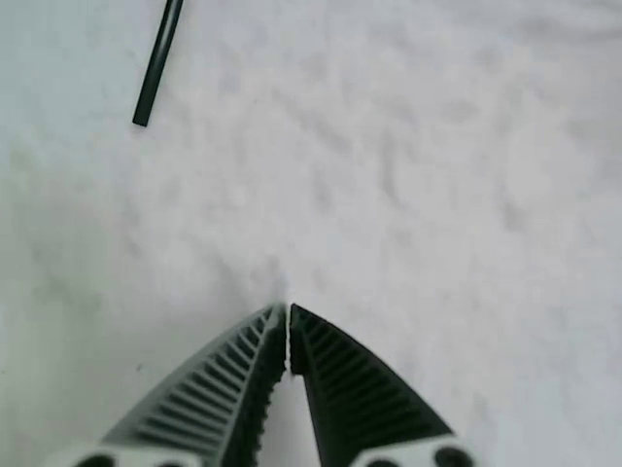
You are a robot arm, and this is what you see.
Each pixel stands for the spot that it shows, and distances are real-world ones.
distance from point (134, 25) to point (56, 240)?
0.087 m or so.
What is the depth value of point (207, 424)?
The camera is 0.086 m from point (207, 424).
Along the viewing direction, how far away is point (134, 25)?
It's 0.169 m away.
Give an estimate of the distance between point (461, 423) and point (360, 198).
Roughly 0.088 m in a straight line.
